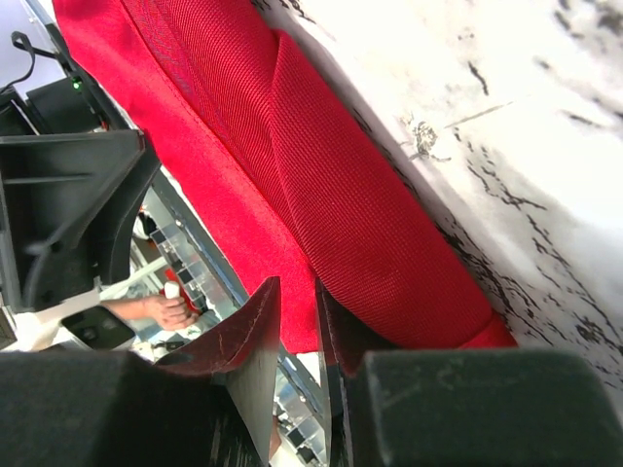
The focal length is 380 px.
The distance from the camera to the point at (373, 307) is 85mm.
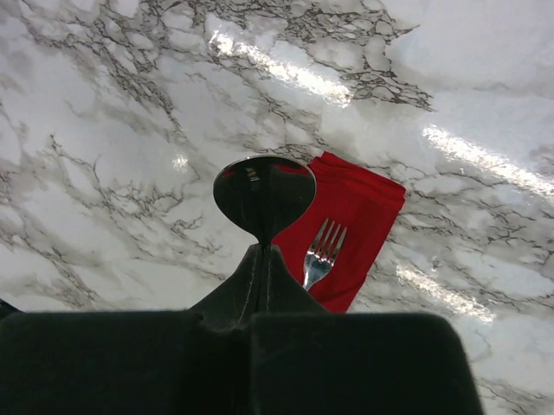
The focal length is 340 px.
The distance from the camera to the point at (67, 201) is 340mm.
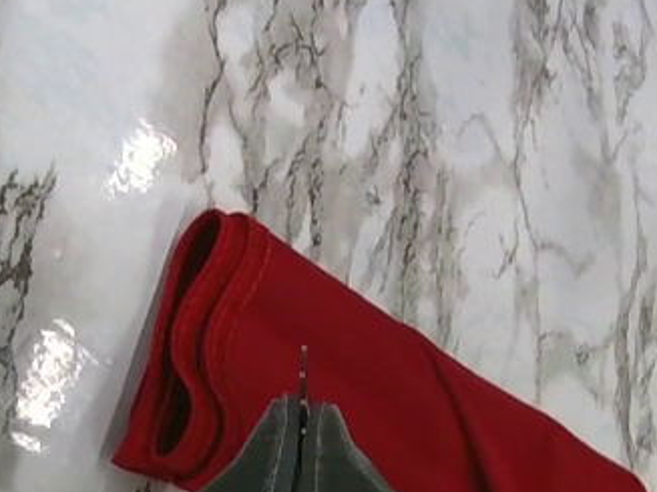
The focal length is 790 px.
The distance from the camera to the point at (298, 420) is 126mm.
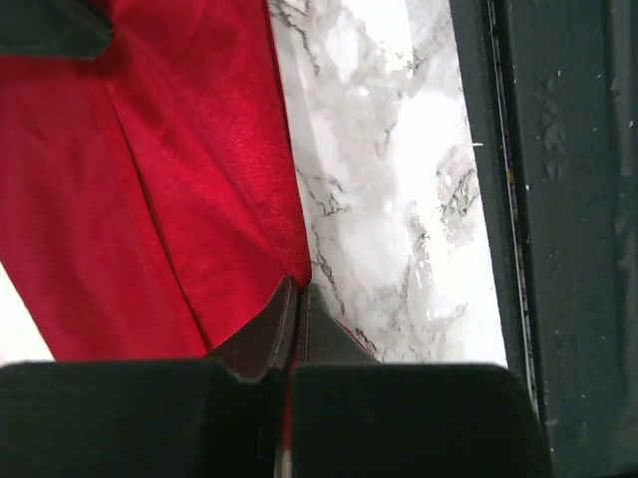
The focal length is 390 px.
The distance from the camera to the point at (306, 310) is 109mm.
